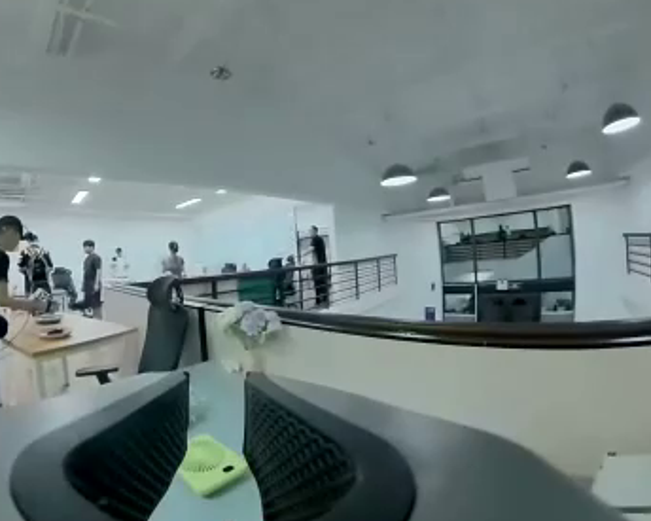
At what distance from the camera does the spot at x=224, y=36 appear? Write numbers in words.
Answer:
Two hundred twenty-nine centimetres.
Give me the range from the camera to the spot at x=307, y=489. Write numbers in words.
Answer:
Eight centimetres.
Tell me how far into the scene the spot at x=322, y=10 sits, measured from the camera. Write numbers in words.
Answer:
Two hundred twenty-six centimetres.
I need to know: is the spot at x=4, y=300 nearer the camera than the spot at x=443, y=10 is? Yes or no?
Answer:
Yes.
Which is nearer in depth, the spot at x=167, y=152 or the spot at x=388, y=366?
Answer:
The spot at x=388, y=366.
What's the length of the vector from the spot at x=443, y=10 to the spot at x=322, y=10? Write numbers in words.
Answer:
One hundred twenty-eight centimetres.
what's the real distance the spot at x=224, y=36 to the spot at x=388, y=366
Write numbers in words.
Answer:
Three hundred fourteen centimetres.
